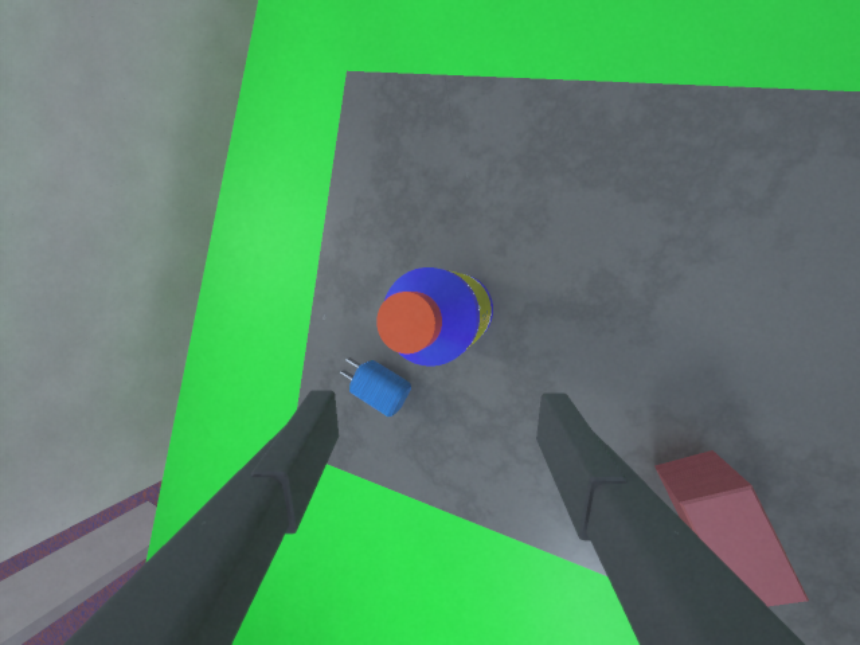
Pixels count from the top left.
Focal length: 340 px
**What left-right and up-down translation of the end effector aligns it with the block at (731, 524), leaving depth alone?**
Right: 0.17 m / down: 0.11 m

**Let me know if the bottle at (425, 319) or the plug at (378, 386) is nearer to the fingertips.**
The bottle

**Am I to the right of the point at (324, 638), meaning I should slide left? Return a boolean.**
True

**How far is the point at (602, 573) laterally from where the fingertips are?**
Right: 0.13 m

**Horizontal and vertical move so the jaws point at the point at (242, 160)?**
Left: 0.19 m / up: 0.11 m

**How much reach is still needed along the approach axis to get level with the block at (731, 524)?**
0.06 m

**Camera-to-point at (324, 638) range?**
0.35 m

**In the image, to point at the point at (324, 638), up or down for the end effector?**
Down

